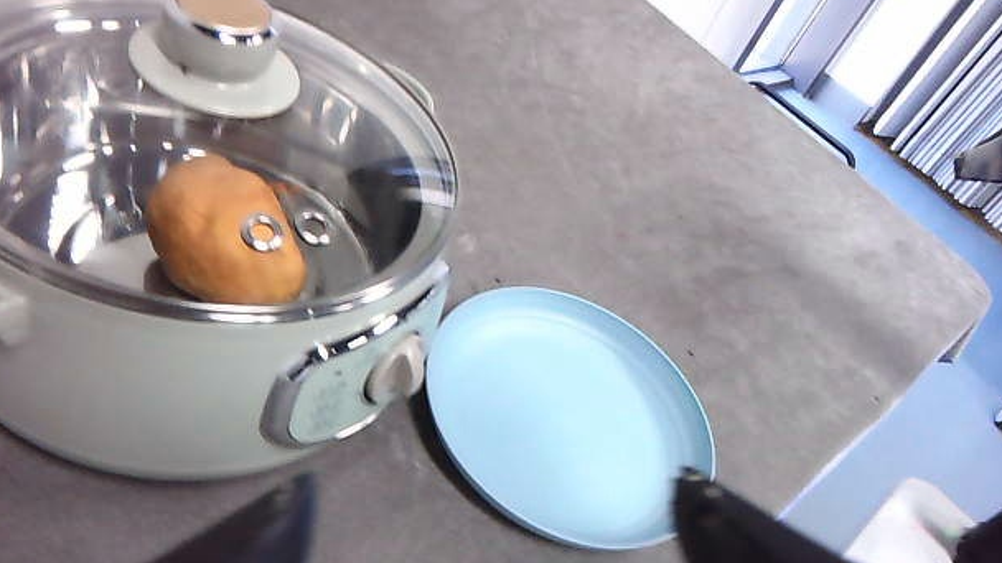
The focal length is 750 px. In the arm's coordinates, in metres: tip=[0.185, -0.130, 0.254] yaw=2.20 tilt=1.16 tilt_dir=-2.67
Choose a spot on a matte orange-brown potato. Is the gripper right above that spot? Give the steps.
Matte orange-brown potato: pixel (223, 232)
Going straight down, the gripper lands: below the picture
Gap right in the picture ≈ -0.088 m
Gap up in the picture ≈ 0.212 m
Picture right, in the arm's axes = (cos(yaw), sin(yaw)) = (cos(2.20), sin(2.20)) = (-0.589, 0.808)
Picture up, in the arm's axes = (-sin(yaw), cos(yaw)) = (-0.808, -0.589)
Move = gap right × picture right + gap up × picture up = -0.088 × (-0.589, 0.808) + 0.212 × (-0.808, -0.589) = (-0.119, -0.196) m
Target = tip + move = (0.185, -0.130) + (-0.119, -0.196) = (0.066, -0.326) m
Distance to move = √((-0.119)² + (-0.196)²) = 0.229 m
Lined up (within 0.02 m)? 0.229 ≥ 0.02, so no
